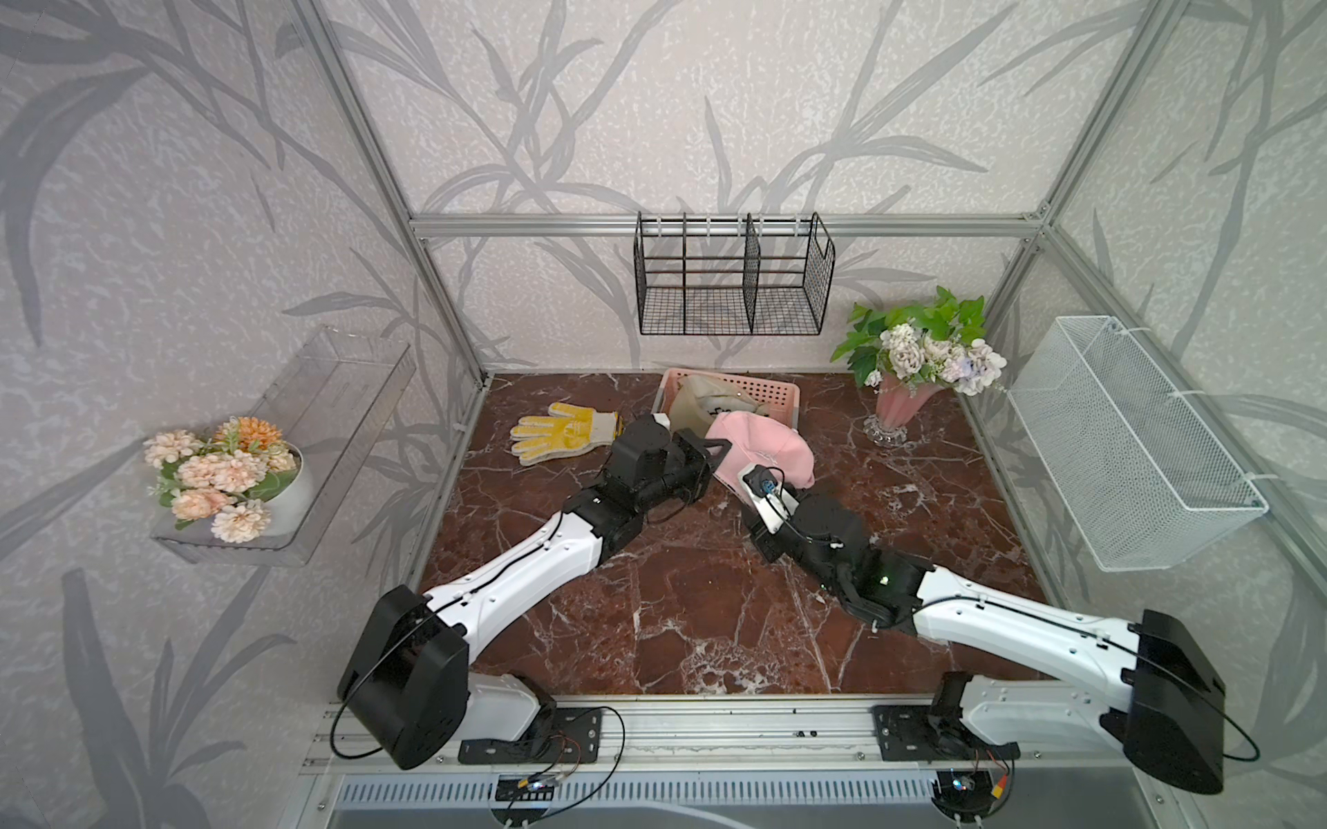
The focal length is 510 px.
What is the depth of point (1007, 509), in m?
1.013
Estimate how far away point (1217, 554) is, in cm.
67.1
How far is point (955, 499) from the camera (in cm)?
101.5
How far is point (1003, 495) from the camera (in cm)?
104.1
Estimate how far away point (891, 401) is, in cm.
99.8
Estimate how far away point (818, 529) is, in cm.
55.8
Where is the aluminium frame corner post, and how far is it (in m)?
(1010, 287), 1.057 m
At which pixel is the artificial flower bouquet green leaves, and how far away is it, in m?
(907, 345), 0.855 m
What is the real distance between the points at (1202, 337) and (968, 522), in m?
0.455
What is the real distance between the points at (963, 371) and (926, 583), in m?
0.446
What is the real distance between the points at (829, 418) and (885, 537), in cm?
28.3
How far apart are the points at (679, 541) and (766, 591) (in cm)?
18.2
